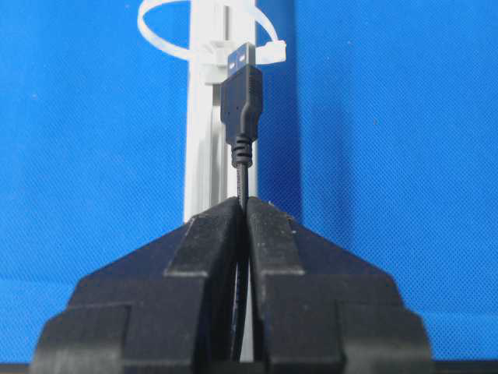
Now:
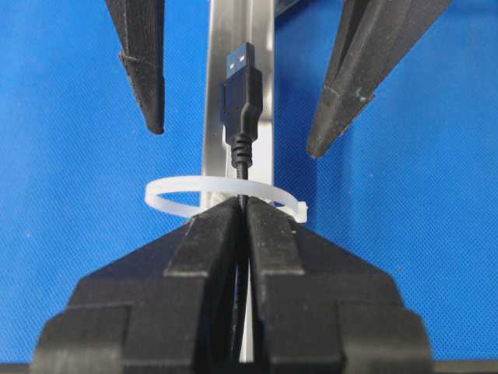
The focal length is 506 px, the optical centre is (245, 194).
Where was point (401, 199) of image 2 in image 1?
[375, 63]
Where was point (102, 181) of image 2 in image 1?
[100, 50]
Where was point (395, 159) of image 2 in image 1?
[370, 29]
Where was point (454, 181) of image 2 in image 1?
[424, 47]
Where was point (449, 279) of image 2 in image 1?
[419, 130]
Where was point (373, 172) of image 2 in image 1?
[349, 40]
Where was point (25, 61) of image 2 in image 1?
out of view
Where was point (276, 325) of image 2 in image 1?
on the gripper
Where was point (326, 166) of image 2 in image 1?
[306, 35]
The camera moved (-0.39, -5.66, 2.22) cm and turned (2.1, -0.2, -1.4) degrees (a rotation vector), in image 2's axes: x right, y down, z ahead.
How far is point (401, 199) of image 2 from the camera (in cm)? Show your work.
In image 1: (375, 63)
Lens distortion: small
Corrected for the turn = (375, 63) rotated by (-2.1, 0.2, 1.4) degrees = (379, 86)
Shift in y = 86 - 199 = -113 px
Pixels from centre = 86 - 194 = -108 px
Depth = (focal length · move down - pixels from centre · move ahead) / shift = (506 · (-5.66) - (-108) · 2.22) / (-113) = (-2863.96 - (-239.76)) / (-113) = -2624.2 / (-113) = 23.2 cm
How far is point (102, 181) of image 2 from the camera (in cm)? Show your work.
In image 1: (100, 50)
Lens distortion: small
Corrected for the turn = (100, 50) rotated by (-2.1, 0.2, 1.4) degrees = (107, 67)
Shift in y = 67 - 181 = -114 px
Pixels from centre = 67 - 194 = -127 px
Depth = (focal length · move down - pixels from centre · move ahead) / shift = (506 · (-5.66) - (-127) · 2.22) / (-114) = (-2863.96 - (-281.94)) / (-114) = -2582.02 / (-114) = 22.6 cm
